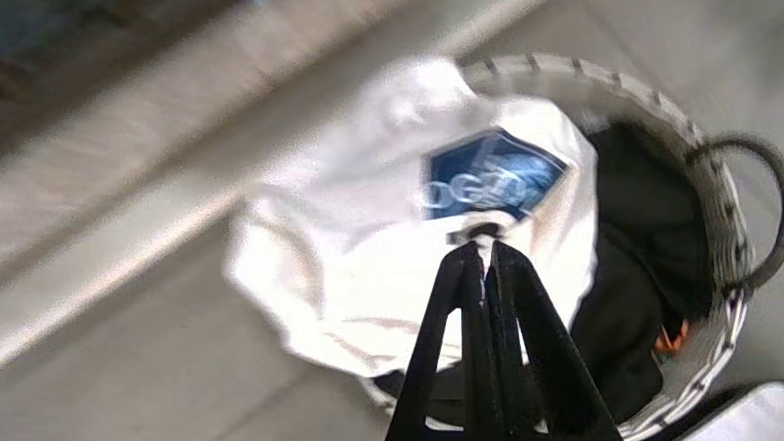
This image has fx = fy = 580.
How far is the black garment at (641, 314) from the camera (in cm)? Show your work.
Actual span ≈ 25.5 cm
Edges: (632, 414), (657, 139)
Span in the image = sqrt((657 - 632)^2 + (414 - 139)^2) = 276 px
Depth = focal length * actual span / span in the image = 580 * 25.5 / 276 = 53.6 cm
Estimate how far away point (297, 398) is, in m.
0.813
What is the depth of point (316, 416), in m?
0.808
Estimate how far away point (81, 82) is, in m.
0.579
